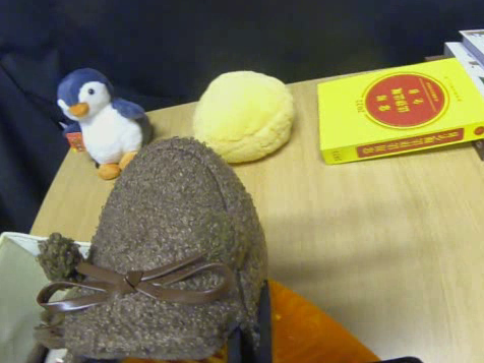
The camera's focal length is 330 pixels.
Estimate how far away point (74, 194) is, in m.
0.59
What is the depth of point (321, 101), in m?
0.55
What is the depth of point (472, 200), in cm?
37.8
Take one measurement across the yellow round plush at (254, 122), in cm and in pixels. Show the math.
Actual size: about 15.9 cm
Edges: (205, 89), (286, 143)
Apparent size = sqrt((286 - 205)^2 + (143 - 89)^2) = 97 px
